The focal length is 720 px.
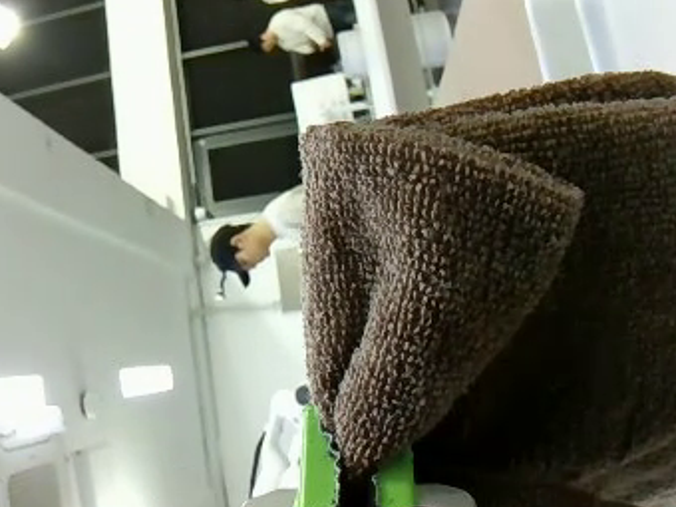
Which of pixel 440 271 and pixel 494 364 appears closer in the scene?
pixel 440 271

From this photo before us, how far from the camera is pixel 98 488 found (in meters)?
3.468

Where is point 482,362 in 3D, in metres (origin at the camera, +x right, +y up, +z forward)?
(0.022, -0.016, 0.108)

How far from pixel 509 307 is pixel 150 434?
452.6cm

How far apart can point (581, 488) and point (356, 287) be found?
2.51 inches

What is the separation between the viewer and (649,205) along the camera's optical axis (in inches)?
4.42

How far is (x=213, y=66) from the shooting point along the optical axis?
19.189 feet

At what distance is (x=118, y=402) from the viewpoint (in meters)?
3.923

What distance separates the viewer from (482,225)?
0.322 feet

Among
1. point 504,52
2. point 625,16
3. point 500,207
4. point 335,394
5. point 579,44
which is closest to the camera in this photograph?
point 500,207

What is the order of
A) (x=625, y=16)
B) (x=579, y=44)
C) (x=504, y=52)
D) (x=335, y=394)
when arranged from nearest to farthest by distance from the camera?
1. (x=335, y=394)
2. (x=625, y=16)
3. (x=579, y=44)
4. (x=504, y=52)

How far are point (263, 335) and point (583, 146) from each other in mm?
5768

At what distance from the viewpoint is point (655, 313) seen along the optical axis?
12.0 cm

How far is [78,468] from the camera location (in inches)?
129.13

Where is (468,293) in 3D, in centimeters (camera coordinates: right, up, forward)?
(1.8, -0.6, 10.1)

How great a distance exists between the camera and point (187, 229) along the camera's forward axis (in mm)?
5664

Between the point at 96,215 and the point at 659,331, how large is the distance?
4307 mm

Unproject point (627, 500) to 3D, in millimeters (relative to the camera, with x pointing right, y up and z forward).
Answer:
(61, -50, 137)

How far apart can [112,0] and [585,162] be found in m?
6.029

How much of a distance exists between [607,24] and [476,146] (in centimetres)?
28.0

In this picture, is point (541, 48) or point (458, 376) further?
point (541, 48)

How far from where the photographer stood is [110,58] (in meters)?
5.424

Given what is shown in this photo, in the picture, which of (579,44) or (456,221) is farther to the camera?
(579,44)
